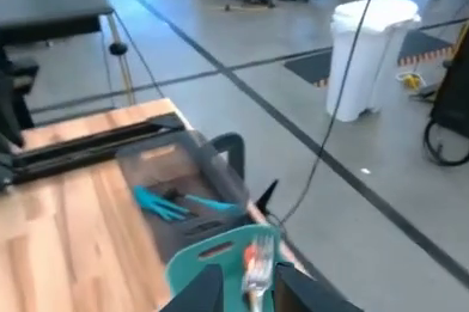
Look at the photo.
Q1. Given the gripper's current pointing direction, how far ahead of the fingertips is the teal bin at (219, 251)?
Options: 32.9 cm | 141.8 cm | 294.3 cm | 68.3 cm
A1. 32.9 cm

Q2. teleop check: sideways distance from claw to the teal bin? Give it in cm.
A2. 0.6 cm to the left

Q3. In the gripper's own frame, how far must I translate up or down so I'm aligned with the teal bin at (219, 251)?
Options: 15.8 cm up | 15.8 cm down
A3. 15.8 cm down

